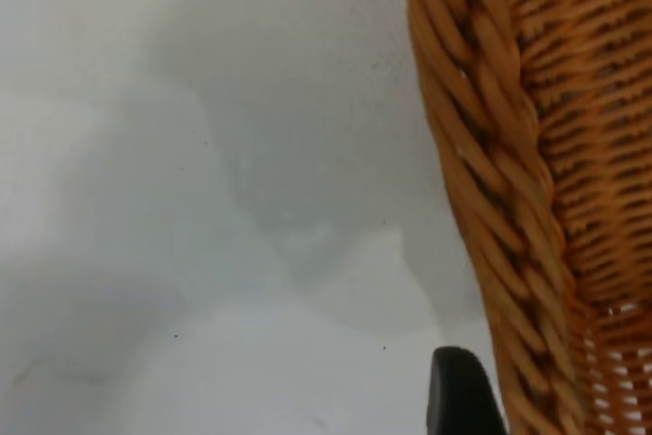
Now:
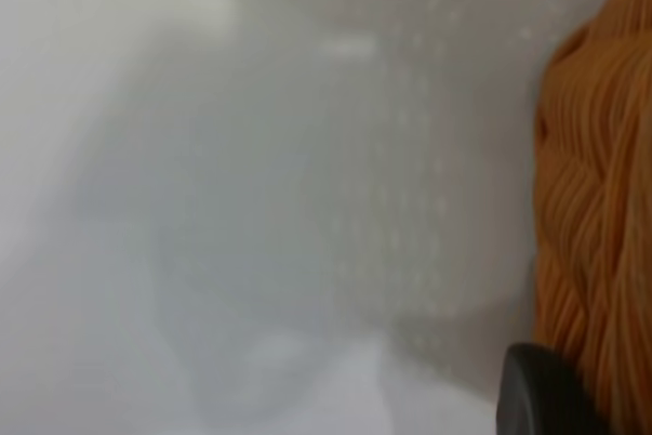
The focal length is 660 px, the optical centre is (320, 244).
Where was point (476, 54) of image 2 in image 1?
out of view
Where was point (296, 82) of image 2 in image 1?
out of view
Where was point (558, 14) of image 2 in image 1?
out of view
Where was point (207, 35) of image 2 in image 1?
out of view
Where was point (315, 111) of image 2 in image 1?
out of view
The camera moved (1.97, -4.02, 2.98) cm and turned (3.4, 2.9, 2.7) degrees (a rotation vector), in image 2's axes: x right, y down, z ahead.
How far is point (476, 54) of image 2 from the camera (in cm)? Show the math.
Same point in image 1: out of view, so can't triangulate
Estimated depth ≈ 16.4 cm
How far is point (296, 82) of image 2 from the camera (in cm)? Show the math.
Same point in image 1: out of view, so can't triangulate
Estimated depth ≈ 16.1 cm
